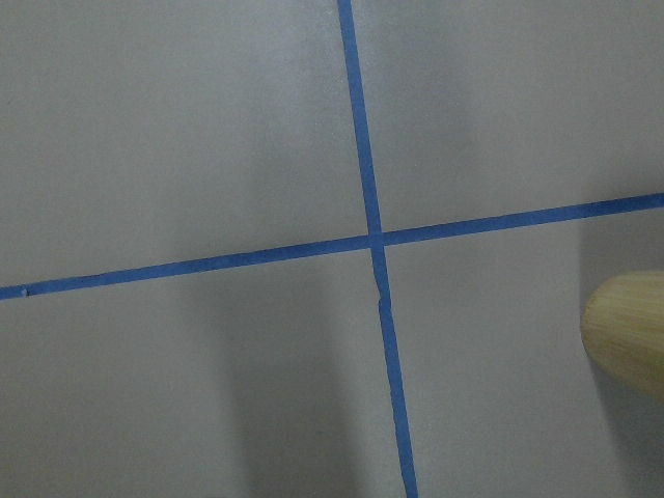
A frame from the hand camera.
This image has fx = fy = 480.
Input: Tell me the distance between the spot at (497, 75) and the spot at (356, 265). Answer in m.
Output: 0.174 m
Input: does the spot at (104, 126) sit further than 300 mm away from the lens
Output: yes
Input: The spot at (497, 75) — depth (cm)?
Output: 35.3 cm
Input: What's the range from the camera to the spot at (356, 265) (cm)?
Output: 36.4 cm
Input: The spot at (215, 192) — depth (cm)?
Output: 37.5 cm
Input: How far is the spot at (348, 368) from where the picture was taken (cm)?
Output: 36.4 cm
